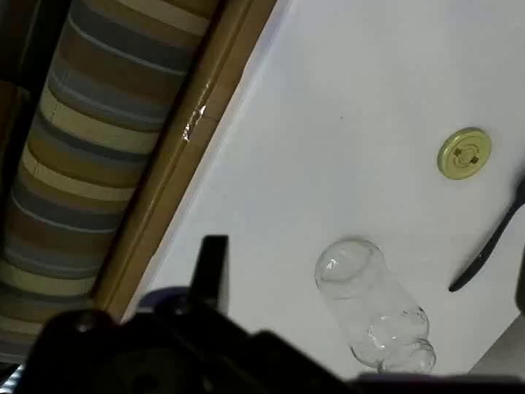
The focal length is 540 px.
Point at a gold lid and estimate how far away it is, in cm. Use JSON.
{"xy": [467, 146], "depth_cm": 63.5}
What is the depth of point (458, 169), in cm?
65.1
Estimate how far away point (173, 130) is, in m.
0.59
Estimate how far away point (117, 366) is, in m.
0.11
